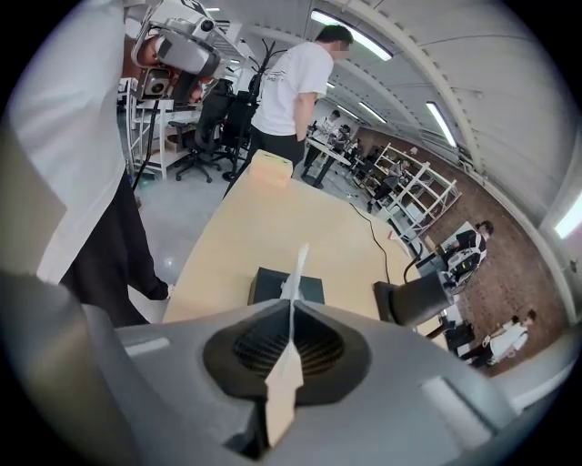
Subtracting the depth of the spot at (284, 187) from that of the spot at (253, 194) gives -113 mm.
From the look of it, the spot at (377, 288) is 353 mm from the camera.
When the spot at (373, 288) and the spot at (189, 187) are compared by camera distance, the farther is the spot at (189, 187).
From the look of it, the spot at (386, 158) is 3945 mm from the camera.
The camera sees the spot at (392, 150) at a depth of 3789 mm.
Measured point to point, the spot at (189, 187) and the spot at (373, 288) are 1881 mm apart.
